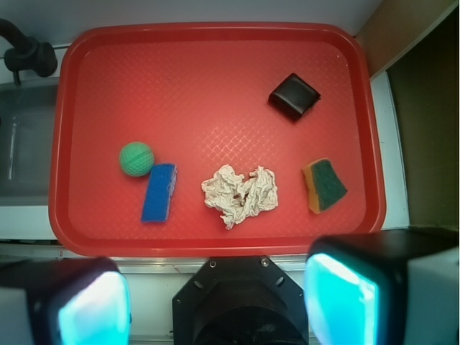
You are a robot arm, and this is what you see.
Question: Does the green ball stretch wider than 5 cm?
Answer: No

Question: I need the width of the red tray.
Answer: 41 cm

Question: What does the black block measure across?
Answer: 4 cm

Question: From this vantage point, how far off is the blue sponge?
Answer: 27 cm

